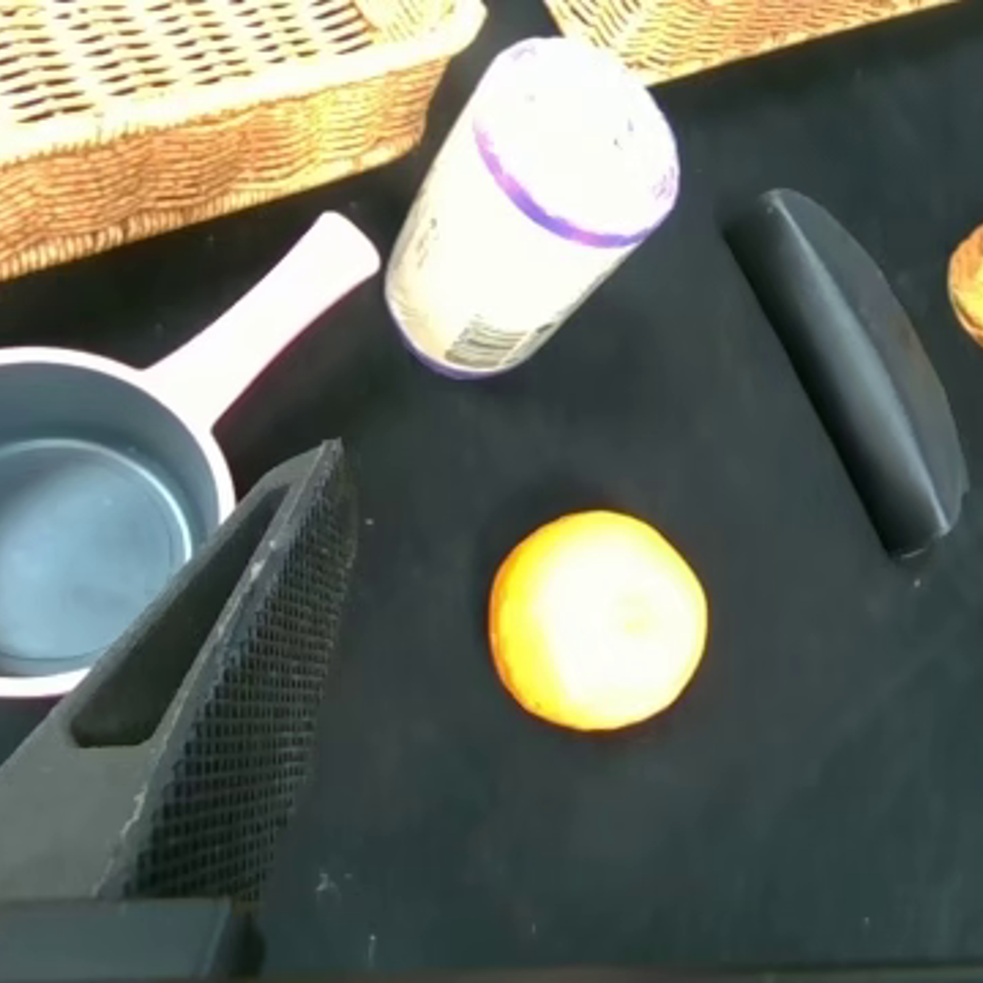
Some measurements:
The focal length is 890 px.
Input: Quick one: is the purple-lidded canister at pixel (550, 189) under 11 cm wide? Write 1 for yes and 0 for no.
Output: 1
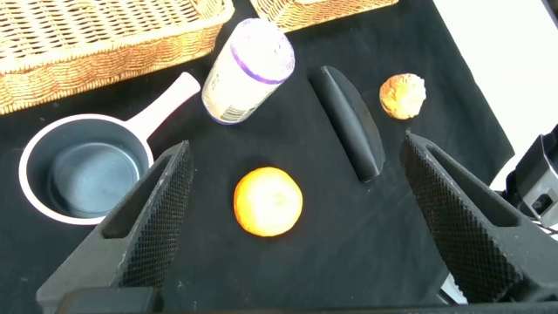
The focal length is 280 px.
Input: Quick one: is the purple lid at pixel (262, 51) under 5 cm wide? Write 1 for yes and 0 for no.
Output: 0
